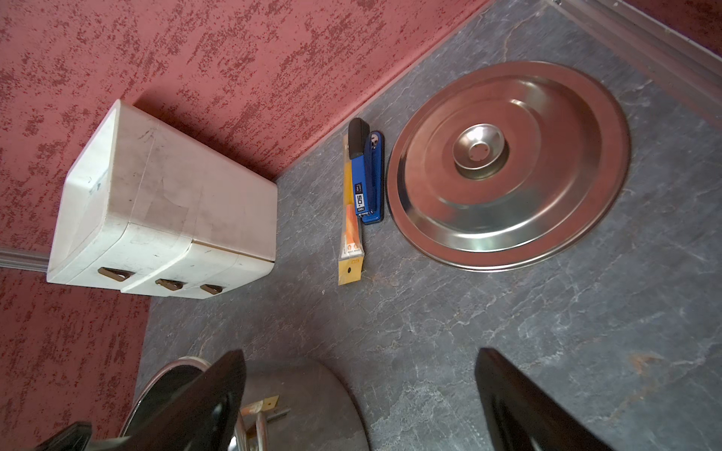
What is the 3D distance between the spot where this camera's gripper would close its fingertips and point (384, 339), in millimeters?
249

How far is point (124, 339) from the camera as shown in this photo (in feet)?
2.362

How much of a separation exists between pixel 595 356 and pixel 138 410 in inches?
18.63

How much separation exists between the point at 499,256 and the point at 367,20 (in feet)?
1.245

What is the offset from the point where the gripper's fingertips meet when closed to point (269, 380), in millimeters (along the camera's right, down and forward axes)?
(-92, 105, 169)

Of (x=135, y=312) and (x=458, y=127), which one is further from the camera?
(x=135, y=312)

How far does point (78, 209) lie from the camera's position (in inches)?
18.48

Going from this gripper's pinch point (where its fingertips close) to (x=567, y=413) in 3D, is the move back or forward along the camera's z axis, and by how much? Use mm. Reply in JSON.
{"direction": "back", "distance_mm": 32}

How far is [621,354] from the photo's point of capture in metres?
0.207

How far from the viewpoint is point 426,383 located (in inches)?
11.08

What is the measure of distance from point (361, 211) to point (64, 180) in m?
0.601

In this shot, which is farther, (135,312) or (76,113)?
(135,312)

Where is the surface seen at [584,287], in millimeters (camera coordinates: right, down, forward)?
(209, 58, 232)

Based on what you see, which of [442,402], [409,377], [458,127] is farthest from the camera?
[458,127]

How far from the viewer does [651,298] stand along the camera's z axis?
0.207 m

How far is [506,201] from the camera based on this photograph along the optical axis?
279 millimetres

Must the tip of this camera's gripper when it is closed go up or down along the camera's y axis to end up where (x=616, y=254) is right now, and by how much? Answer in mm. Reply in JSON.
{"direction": "up", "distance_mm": 22}

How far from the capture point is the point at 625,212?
0.231 m

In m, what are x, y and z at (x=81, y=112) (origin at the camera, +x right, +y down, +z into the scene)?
(-0.444, -0.162, 0.407)

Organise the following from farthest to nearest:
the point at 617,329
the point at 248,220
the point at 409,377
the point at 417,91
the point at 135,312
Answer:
the point at 135,312, the point at 248,220, the point at 417,91, the point at 409,377, the point at 617,329

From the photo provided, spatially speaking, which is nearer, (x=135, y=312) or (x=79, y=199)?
(x=79, y=199)

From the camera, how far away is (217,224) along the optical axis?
415mm

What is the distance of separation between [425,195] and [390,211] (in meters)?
0.059

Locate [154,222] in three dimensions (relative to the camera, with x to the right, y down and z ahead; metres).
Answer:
(-0.272, 0.002, 0.341)

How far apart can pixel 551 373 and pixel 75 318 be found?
3.328ft

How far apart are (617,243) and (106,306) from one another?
3.579 feet

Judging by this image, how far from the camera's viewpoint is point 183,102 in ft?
1.414
